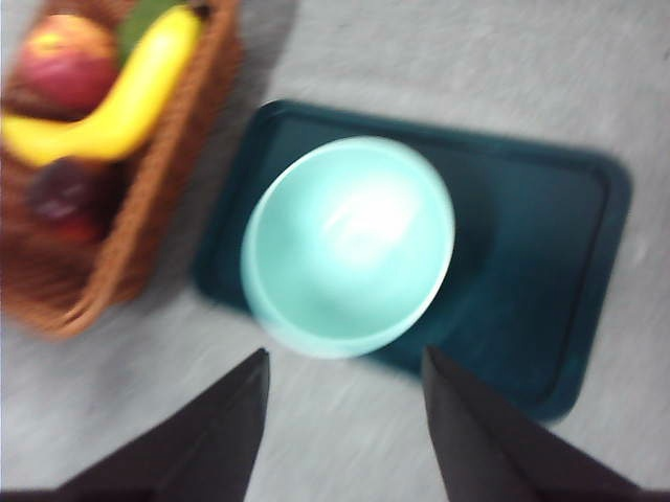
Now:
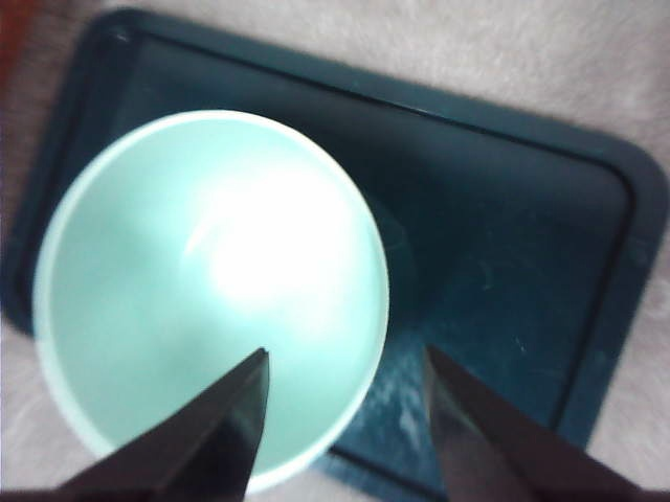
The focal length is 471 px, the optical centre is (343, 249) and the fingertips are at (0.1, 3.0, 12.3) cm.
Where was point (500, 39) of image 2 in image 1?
[516, 100]
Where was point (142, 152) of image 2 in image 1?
[302, 171]
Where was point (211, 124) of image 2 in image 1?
[346, 151]
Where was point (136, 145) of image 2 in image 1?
[299, 167]
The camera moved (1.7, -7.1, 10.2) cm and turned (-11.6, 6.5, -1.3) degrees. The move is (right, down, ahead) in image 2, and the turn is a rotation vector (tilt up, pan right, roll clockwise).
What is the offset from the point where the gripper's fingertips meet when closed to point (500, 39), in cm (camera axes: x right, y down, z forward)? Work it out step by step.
Same point in image 1: (516, 100)
Lens distortion: small
Without the rotation = (516, 100) rotated by (11.6, -6.5, 1.3) degrees = (474, -2)
Parallax in y = -2 - 39 = -41 px
Pixels from centre = -2 - 249 = -251 px
Depth = (focal length * move down - pixels from centre * move ahead) / parallax = (471 * (-7.1) - (-251) * 10.2) / (-41) = (-3344.1 - (-2560.2)) / (-41) = -783.9 / (-41) = 19.1 cm
Right of the camera = (x - centre x) * depth / focal length = (500 - 343) * 19.1 / 471 = 6.4 cm
Down from the camera = (y - centre y) * depth / focal length = (39 - 249) * 19.1 / 471 = -8.5 cm
From the fingertips = (right, down, depth) - fingertips = (6.4, -8.5, 19.1) - (0.1, 3.0, 12.3) = (6.3, -11.5, 6.8) cm
Would closing now pinch that exact spot? no
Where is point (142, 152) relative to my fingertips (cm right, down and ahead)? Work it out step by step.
Same point in image 1: (302, 171)
Lens distortion: small
Without the rotation = (302, 171) rotated by (11.6, -6.5, 1.3) degrees = (246, 64)
Parallax in x = 246 - 142 = 104 px
Pixels from centre = 246 - 343 = -97 px
Depth = (focal length * move right - pixels from centre * move ahead) / parallax = (471 * 1.7 - (-97) * 10.2) / 104 = (800.7 - (-989.4)) / 104 = 1790.1 / 104 = 17.2 cm
Right of the camera = (x - centre x) * depth / focal length = (142 - 343) * 17.2 / 471 = -7.3 cm
Down from the camera = (y - centre y) * depth / focal length = (152 - 249) * 17.2 / 471 = -3.5 cm
From the fingertips = (right, down, depth) - fingertips = (-7.3, -3.5, 17.2) - (0.1, 3.0, 12.3) = (-7.4, -6.5, 4.9) cm
Would closing now pinch that exact spot? no
